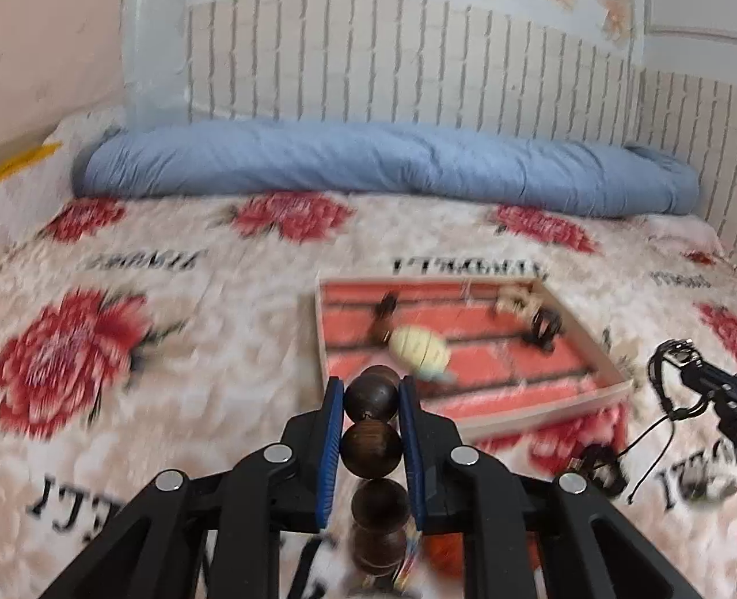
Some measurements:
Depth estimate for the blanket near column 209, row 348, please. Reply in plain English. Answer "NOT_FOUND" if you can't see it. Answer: Around 366 mm.
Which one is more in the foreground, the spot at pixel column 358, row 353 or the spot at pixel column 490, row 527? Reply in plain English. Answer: Should be the spot at pixel column 490, row 527.
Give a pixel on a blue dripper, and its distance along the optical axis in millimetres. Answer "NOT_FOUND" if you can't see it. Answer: NOT_FOUND
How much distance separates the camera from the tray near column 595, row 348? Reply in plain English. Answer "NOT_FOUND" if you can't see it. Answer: Approximately 379 mm.
